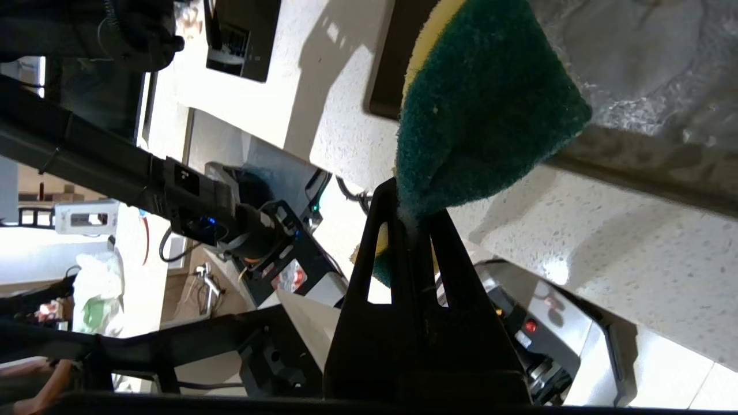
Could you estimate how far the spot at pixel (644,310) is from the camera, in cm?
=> I'd say 28.8 cm.
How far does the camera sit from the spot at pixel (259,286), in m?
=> 0.655 m from the camera.
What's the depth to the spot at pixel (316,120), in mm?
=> That's 584 mm.
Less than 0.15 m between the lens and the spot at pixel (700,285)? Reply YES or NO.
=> NO
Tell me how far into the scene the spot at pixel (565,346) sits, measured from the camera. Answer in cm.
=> Close to 87.9 cm.
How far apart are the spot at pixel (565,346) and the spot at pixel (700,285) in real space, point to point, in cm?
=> Approximately 71.1 cm.
